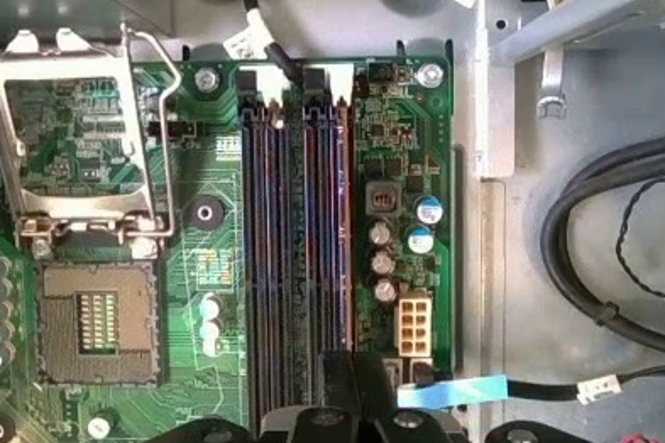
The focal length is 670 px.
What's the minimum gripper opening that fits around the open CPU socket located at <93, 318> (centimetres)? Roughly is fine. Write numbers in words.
Four centimetres.
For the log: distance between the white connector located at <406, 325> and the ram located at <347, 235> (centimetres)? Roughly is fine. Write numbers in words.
Three centimetres.
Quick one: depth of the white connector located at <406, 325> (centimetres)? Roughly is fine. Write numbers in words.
Twenty-one centimetres.
